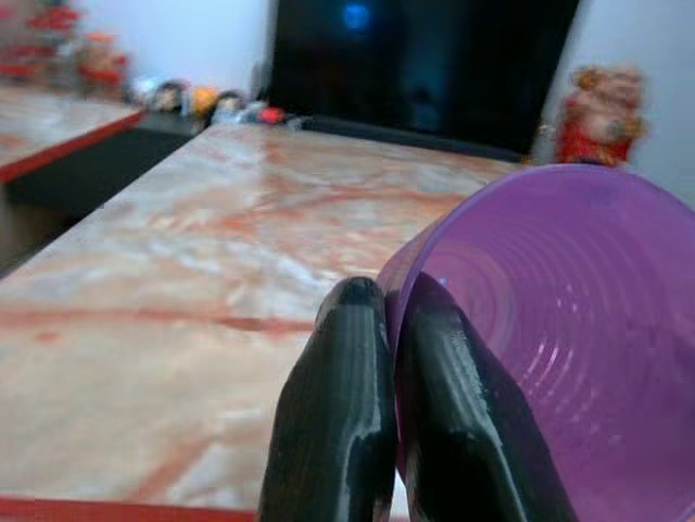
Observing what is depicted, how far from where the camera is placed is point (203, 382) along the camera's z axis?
10.97 inches

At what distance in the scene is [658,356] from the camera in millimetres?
120

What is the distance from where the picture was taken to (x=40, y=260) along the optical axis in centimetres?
37.5

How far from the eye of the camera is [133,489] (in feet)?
0.697

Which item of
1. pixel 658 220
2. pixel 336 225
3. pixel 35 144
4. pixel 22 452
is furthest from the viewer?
pixel 35 144

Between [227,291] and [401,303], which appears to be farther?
[227,291]

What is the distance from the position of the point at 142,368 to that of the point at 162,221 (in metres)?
0.232

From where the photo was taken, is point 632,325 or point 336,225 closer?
point 632,325

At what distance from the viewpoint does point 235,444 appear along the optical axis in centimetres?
24.3

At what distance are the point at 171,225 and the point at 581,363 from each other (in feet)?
1.408

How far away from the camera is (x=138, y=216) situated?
1.562 ft

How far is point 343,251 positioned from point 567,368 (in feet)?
1.125

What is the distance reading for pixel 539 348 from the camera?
148mm

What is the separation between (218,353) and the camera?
0.995 ft

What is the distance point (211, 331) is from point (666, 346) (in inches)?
11.00

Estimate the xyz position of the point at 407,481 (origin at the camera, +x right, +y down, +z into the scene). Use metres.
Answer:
(0.009, 0.034, 0.067)

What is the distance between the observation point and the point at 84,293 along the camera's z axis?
34.3 cm

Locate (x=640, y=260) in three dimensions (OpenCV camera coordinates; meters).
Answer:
(0.077, 0.000, 0.116)

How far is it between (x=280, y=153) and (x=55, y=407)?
613 mm

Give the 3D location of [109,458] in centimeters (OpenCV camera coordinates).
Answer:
(-12.4, 10.2, 22.5)

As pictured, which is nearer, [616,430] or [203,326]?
[616,430]

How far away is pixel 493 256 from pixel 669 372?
57 mm

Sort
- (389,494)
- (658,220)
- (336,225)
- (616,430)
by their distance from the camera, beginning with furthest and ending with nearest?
(336,225) → (616,430) → (658,220) → (389,494)
